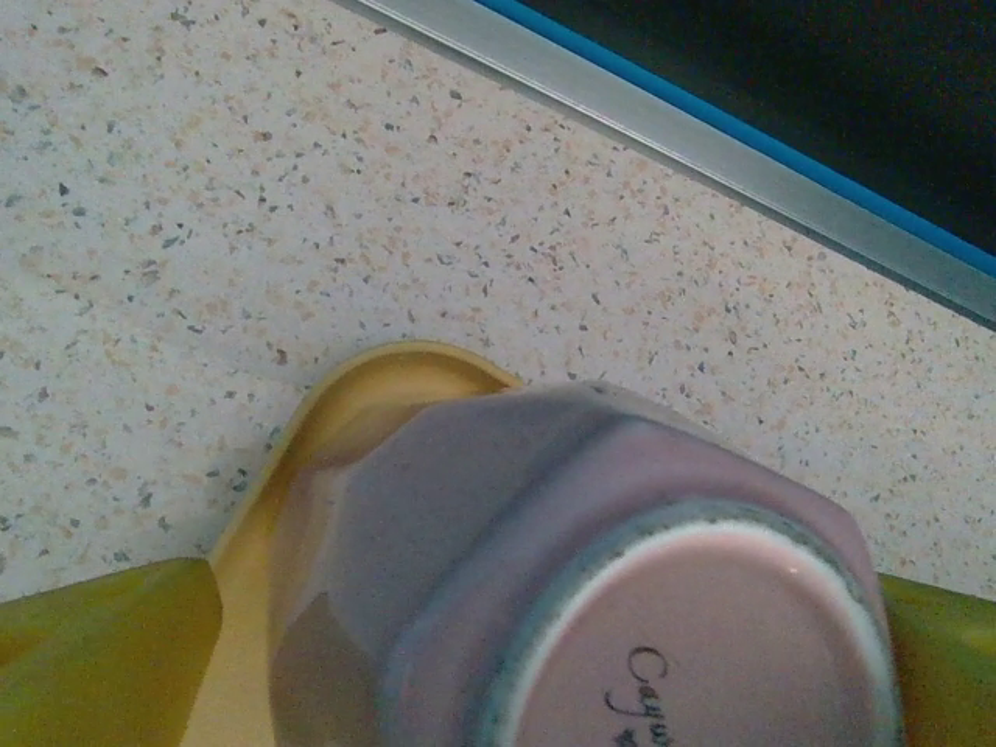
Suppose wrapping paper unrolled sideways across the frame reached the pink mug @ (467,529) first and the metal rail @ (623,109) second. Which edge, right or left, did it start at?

left

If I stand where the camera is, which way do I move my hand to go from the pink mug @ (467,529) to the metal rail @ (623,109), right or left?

right

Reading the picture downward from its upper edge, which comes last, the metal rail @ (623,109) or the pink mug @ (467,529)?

the pink mug

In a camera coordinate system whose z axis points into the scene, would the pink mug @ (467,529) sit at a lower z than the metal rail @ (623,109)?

yes

